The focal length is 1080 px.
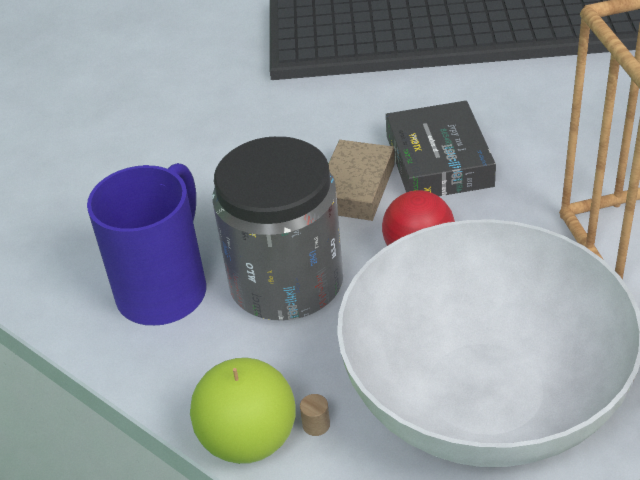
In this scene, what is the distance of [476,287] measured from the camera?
792mm

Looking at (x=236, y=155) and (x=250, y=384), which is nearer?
(x=250, y=384)

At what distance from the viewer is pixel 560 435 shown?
0.636 metres

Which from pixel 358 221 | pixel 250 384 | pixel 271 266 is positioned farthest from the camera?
pixel 358 221

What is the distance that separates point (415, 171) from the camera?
88.9cm

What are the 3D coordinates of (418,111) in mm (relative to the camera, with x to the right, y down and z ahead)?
(86, -113, 947)

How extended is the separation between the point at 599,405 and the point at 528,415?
0.051 meters

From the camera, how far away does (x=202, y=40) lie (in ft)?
3.619

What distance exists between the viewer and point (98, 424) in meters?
1.842

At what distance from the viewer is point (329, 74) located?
1.039 meters

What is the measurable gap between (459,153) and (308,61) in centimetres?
21.1

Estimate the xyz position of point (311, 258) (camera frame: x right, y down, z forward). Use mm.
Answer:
(-6, 13, 774)

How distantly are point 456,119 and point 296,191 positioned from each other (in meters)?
0.241

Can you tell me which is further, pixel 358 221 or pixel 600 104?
pixel 600 104

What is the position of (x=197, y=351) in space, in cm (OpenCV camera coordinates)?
(-9.1, 8.3, 80.1)

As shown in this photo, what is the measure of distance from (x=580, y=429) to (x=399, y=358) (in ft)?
0.529

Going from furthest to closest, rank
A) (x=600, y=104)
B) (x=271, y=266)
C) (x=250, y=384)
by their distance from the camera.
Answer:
(x=600, y=104)
(x=271, y=266)
(x=250, y=384)

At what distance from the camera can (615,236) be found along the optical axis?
33.64 inches

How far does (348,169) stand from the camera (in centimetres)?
90.5

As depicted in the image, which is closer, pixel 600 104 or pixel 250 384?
pixel 250 384

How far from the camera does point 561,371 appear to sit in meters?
0.752

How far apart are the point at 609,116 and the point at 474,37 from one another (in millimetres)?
324

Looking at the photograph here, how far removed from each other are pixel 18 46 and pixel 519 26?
0.512m
